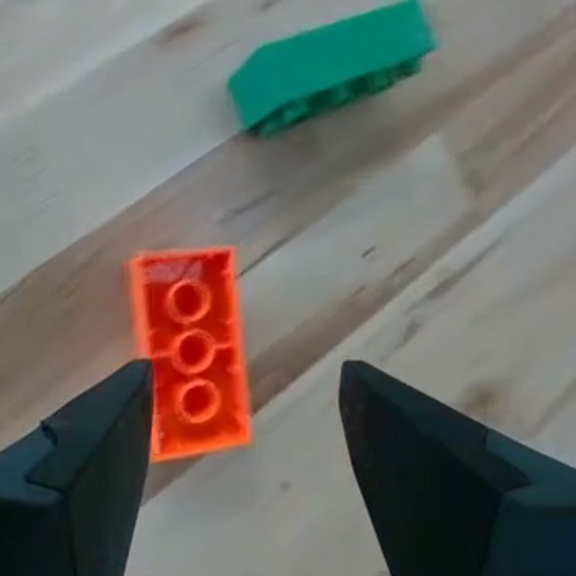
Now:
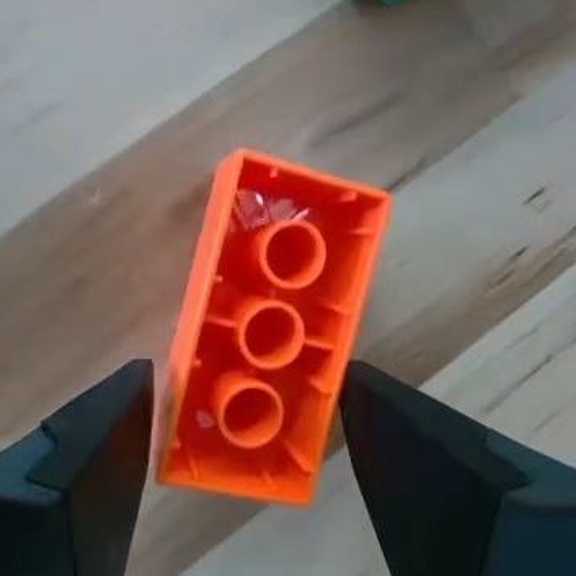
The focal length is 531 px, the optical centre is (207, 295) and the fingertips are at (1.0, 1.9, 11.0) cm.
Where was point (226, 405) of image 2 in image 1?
[181, 402]
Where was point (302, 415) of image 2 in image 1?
[230, 391]
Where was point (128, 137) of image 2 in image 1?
[100, 219]
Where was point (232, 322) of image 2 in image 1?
[168, 352]
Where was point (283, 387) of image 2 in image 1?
[214, 378]
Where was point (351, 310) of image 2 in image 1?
[234, 319]
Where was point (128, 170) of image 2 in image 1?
[100, 239]
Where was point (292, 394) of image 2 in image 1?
[221, 380]
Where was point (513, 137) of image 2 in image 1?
[351, 216]
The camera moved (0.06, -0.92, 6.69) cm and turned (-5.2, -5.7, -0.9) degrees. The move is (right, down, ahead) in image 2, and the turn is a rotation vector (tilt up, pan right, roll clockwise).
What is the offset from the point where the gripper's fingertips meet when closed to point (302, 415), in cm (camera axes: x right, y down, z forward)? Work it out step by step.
In image 1: (230, 391)
Lens distortion: small
Without the rotation = (230, 391) rotated by (5.2, 5.7, 0.9) degrees = (282, 343)
Parallax in y = 343 - 415 = -72 px
Pixels from centre = 343 - 295 = 48 px
Depth = (focal length * move down - pixels from centre * move ahead) / parallax = (531 * (-0.92) - 48 * 6.69) / (-72) = (-488.52 - 321.12) / (-72) = -809.64 / (-72) = 11.2 cm
Right of the camera = (x - centre x) * depth / focal length = (302 - 207) * 11.2 / 531 = 2.0 cm
Down from the camera = (y - centre y) * depth / focal length = (415 - 295) * 11.2 / 531 = 2.5 cm
From the fingertips = (right, down, depth) - fingertips = (2.0, 2.5, 11.2) - (1.0, 1.9, 11.0) = (1.0, 0.6, 0.2) cm
Between the fingers? yes
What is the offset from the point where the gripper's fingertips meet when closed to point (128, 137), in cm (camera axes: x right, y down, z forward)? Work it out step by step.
In image 1: (100, 219)
Lens distortion: small
Without the rotation = (100, 219) rotated by (5.2, 5.7, 0.9) degrees = (154, 169)
Parallax in y = 169 - 137 = 32 px
Pixels from centre = 169 - 295 = -126 px
Depth = (focal length * move down - pixels from centre * move ahead) / parallax = (531 * (-0.92) - (-126) * 6.69) / 32 = (-488.52 - (-842.94)) / 32 = 354.42 / 32 = 11.1 cm
Right of the camera = (x - centre x) * depth / focal length = (128 - 207) * 11.1 / 531 = -1.7 cm
Down from the camera = (y - centre y) * depth / focal length = (137 - 295) * 11.1 / 531 = -3.3 cm
From the fingertips = (right, down, depth) - fingertips = (-1.7, -3.3, 11.1) - (1.0, 1.9, 11.0) = (-2.7, -5.2, 0.1) cm
Between the fingers? no
